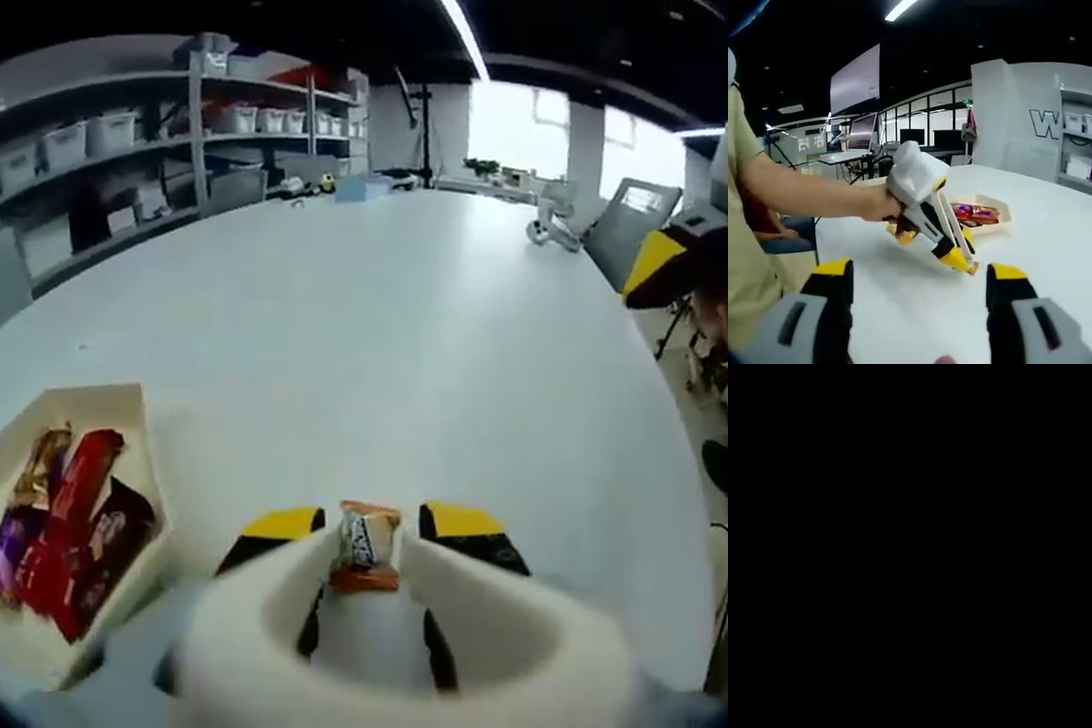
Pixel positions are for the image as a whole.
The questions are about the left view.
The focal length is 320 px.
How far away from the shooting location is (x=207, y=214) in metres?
1.872

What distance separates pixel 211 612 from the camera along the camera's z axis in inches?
1.66

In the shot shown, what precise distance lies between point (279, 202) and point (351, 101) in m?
3.231

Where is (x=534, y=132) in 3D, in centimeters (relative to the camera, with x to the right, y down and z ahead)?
(262.8, -359.5, 345.9)

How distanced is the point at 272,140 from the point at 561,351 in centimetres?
341.9

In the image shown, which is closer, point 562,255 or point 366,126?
point 562,255

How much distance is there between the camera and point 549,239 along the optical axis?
22.35 inches

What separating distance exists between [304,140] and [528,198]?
237.6 cm

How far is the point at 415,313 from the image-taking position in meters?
0.304

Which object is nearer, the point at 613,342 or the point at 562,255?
the point at 613,342

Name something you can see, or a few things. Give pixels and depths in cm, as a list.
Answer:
- white container [104, 407]: 16.5 cm
- small orange-wrapped snack [367, 548]: 11.9 cm

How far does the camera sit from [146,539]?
10.8 centimetres

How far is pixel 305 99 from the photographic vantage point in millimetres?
2451

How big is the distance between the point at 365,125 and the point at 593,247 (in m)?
3.988

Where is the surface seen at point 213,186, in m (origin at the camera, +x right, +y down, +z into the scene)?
(-1.059, -1.246, 1.808)

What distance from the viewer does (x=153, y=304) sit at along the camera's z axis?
0.352m

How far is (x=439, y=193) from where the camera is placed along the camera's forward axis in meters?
1.356

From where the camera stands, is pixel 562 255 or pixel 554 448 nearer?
pixel 554 448
